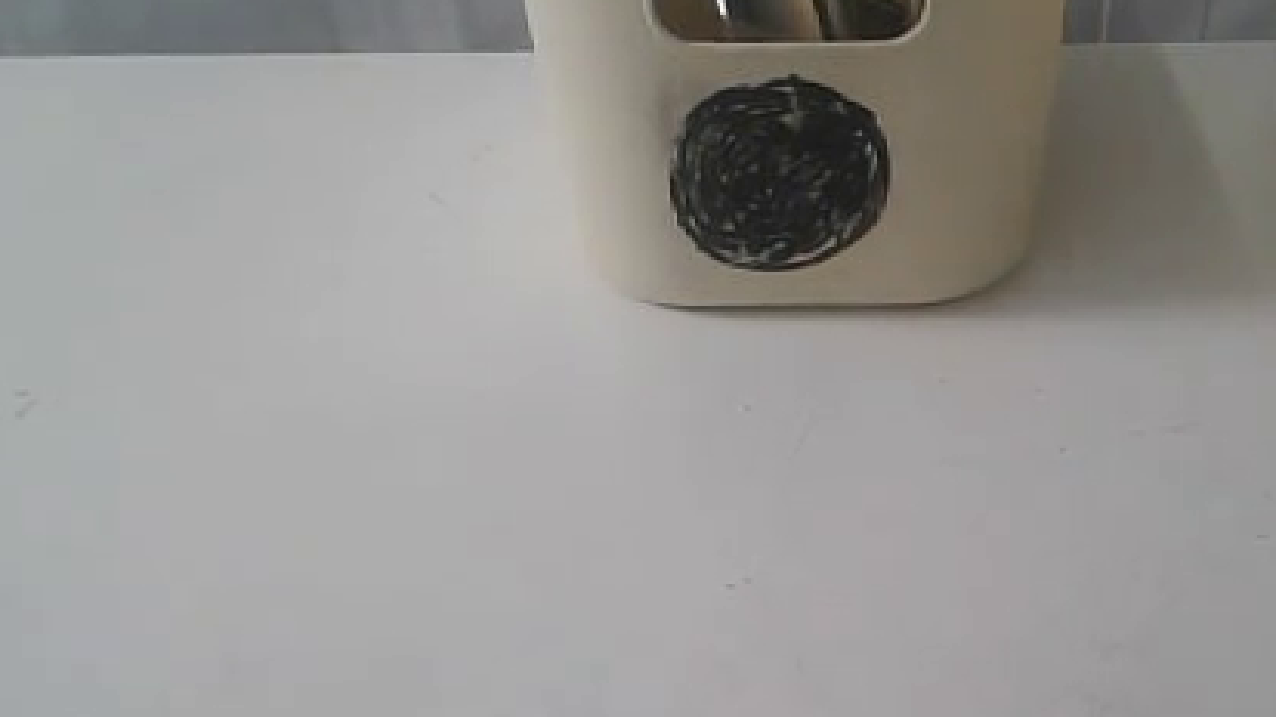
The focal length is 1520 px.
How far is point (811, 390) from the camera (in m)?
0.463
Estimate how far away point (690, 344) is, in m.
0.487
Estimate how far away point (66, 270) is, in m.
0.536
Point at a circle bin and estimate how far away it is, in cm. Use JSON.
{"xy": [829, 168], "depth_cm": 45.8}
